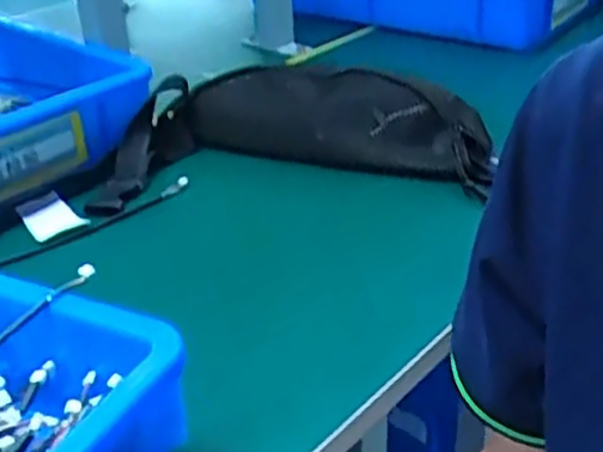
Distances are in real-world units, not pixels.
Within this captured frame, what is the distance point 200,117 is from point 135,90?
10.6 centimetres

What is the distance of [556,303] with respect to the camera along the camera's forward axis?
317 mm

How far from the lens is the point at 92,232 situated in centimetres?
60.2

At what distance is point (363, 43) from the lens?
3.031ft

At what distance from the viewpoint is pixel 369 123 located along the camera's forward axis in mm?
681

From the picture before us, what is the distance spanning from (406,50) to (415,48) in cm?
1.1

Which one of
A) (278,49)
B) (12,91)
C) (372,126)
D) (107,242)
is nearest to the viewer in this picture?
(107,242)

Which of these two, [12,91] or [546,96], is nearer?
[546,96]

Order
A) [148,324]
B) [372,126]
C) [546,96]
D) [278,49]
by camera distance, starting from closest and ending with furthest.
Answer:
[546,96] → [148,324] → [372,126] → [278,49]

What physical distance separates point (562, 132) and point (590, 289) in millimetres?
63

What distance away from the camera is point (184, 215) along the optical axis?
25.73 inches

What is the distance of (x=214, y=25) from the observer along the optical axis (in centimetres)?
116.7

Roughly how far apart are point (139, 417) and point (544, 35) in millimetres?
742

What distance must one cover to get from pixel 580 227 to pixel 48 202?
443mm

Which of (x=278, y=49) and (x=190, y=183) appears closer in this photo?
(x=190, y=183)

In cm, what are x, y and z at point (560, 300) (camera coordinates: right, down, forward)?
(10.4, 3.0, 31.4)

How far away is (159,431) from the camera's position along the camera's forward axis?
36.2 cm

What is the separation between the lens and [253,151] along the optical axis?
0.656 m

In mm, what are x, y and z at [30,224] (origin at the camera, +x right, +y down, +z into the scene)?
(-208, -1, 619)

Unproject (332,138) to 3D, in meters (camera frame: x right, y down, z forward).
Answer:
(0.026, -0.075, 0.674)

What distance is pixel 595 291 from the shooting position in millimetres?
303

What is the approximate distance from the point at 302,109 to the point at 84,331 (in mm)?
335

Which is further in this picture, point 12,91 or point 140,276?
point 12,91
